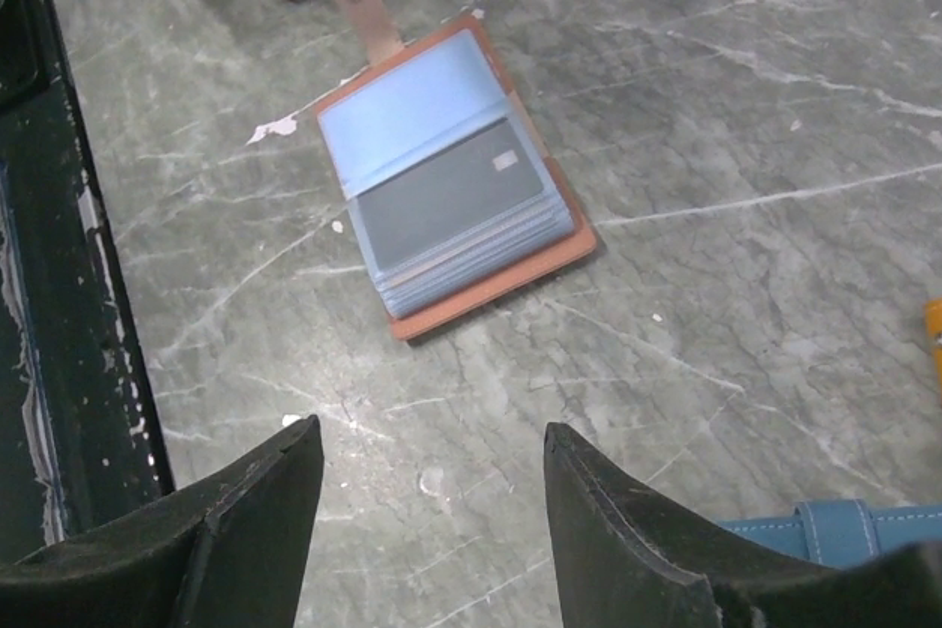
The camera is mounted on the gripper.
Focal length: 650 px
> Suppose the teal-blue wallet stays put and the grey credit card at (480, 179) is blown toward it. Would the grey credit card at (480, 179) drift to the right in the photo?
Yes.
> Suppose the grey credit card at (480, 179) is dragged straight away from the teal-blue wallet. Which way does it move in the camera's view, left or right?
Left.
